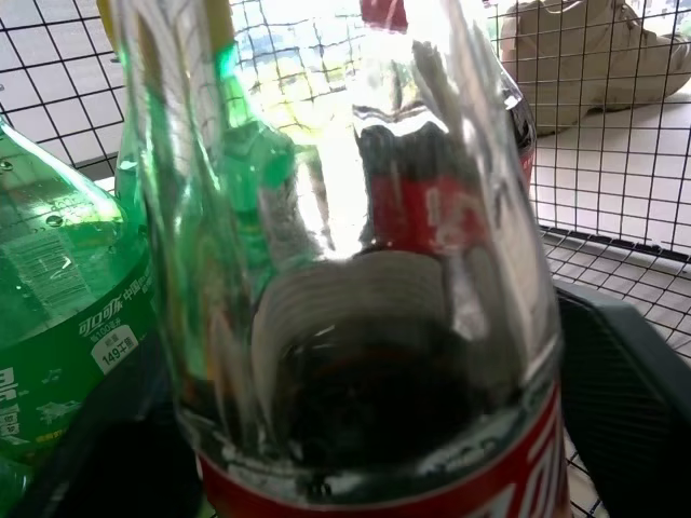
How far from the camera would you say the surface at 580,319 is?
2.8 in

